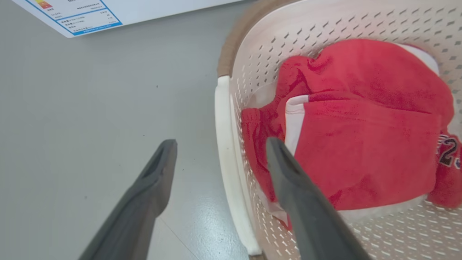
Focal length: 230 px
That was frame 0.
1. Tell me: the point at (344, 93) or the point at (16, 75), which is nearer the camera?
The point at (344, 93)
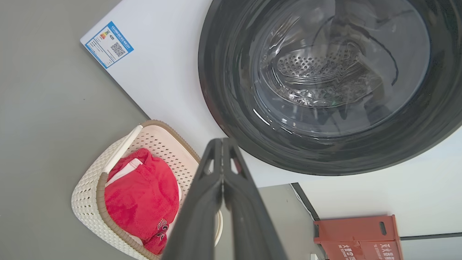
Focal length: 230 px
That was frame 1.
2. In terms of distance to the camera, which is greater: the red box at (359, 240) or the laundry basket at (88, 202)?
The red box
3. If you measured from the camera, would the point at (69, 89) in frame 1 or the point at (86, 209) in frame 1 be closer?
The point at (86, 209) in frame 1
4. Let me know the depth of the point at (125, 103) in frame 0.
About 0.305 m
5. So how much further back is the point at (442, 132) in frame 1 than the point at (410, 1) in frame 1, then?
About 0.089 m
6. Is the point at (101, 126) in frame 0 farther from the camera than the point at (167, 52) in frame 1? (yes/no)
No
